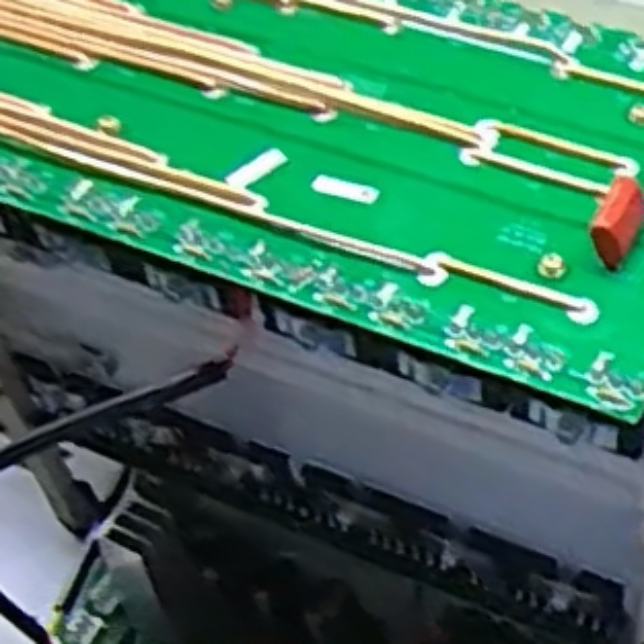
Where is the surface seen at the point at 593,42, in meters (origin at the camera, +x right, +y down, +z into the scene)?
(0.087, -0.089, 0.417)

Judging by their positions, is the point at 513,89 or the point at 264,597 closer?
the point at 513,89

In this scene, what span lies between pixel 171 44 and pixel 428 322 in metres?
0.137

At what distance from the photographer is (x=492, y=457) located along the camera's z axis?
1.302 ft

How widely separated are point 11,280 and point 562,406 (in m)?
0.207

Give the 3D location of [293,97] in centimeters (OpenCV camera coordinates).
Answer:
(-0.8, -6.8, 40.6)

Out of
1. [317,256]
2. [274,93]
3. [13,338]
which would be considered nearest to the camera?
[317,256]

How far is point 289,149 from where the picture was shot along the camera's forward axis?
1.297 ft

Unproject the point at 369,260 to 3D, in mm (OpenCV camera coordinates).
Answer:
(13, -17, 362)

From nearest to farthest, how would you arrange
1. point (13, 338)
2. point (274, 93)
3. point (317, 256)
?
1. point (317, 256)
2. point (274, 93)
3. point (13, 338)

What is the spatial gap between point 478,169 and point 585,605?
0.151 m

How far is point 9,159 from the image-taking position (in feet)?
1.316

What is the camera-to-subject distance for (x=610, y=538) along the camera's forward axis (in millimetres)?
400

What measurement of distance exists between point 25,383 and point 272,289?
18.1 centimetres

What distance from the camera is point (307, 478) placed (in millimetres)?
463

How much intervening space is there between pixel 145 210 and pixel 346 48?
0.307 feet

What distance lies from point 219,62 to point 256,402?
0.364ft

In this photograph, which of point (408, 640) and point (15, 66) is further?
point (408, 640)

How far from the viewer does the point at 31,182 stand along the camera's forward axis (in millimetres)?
396

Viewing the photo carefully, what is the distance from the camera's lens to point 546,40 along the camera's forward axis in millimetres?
416

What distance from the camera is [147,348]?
451 mm

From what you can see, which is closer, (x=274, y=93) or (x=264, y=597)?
(x=274, y=93)

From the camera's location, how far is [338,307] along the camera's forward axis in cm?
35.9
